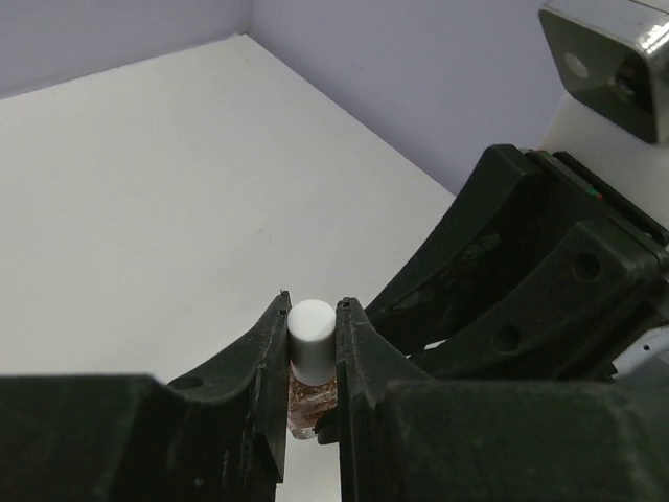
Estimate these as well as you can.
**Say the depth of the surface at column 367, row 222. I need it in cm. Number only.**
64.9

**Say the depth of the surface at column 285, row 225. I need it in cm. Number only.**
59.2

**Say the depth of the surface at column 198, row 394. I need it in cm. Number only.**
6.8

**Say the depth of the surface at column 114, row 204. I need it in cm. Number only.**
51.9

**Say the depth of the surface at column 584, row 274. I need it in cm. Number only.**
11.7

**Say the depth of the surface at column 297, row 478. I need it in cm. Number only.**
41.2

